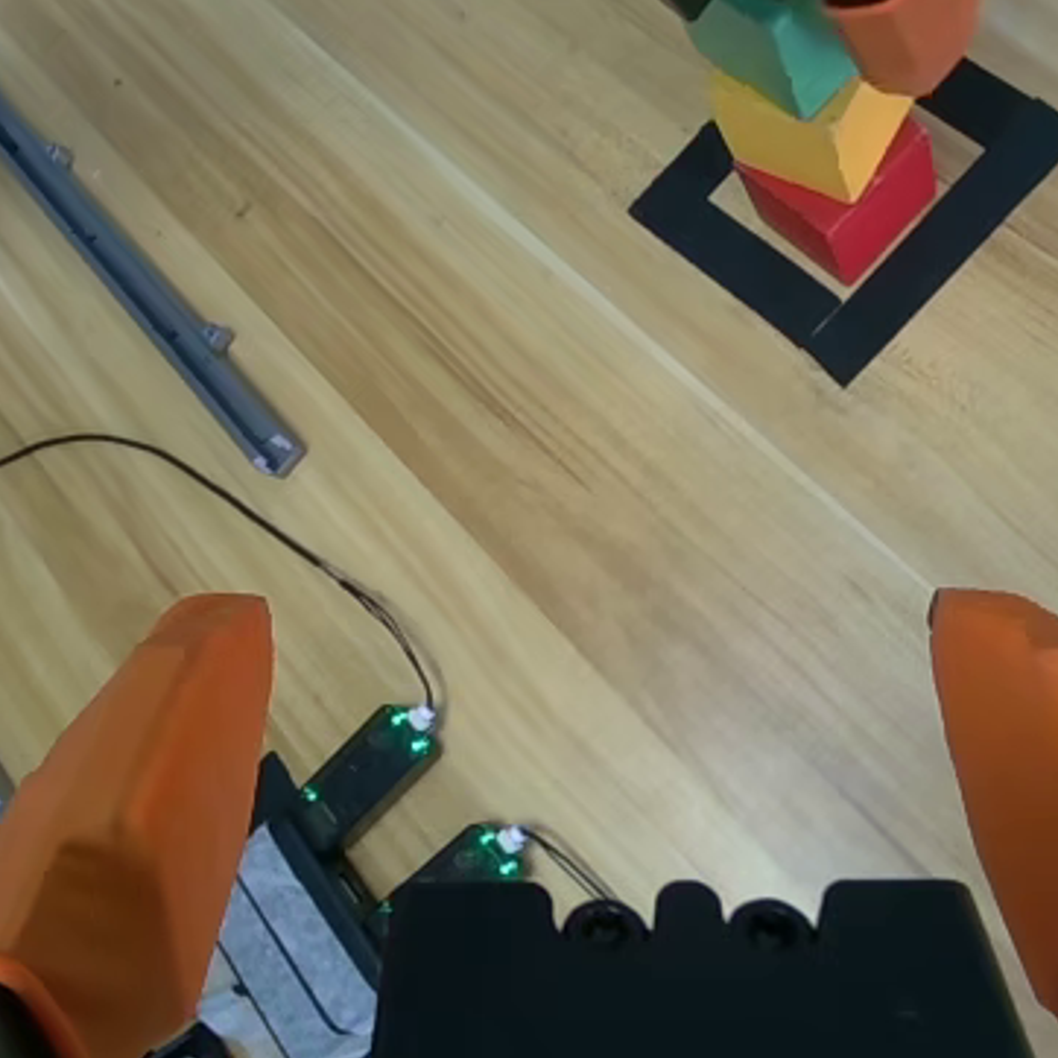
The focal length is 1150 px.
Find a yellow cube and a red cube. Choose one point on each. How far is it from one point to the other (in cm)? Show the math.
Yellow cube: at (828, 150), depth ≈ 29.8 cm
Red cube: at (840, 235), depth ≈ 33.7 cm
Difference in the image plane ≈ 1.7 cm
Depth difference = 33.7 − 29.8 = 3.9 cm
Distance = √(difference in the image plane² + depth difference²) = √(1.7² + 3.9²) = 4.3 cm
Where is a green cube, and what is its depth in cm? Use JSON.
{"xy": [775, 45], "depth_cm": 25.7}
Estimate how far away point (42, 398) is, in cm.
49.1
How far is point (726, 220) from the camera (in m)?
0.382
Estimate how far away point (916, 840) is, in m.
0.330
